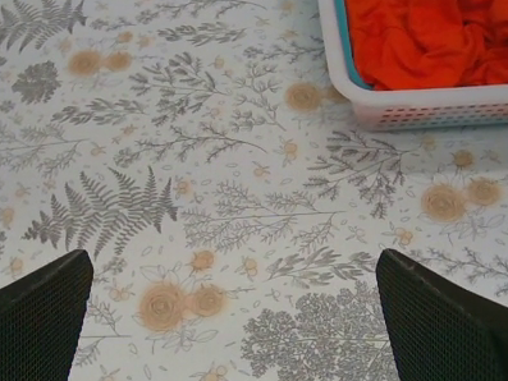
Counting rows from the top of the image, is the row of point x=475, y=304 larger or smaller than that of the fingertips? The row number is larger for point x=475, y=304.
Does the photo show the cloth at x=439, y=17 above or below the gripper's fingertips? In the photo, the cloth at x=439, y=17 is above the gripper's fingertips.
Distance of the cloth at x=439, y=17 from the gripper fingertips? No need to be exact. I estimate 43 cm.
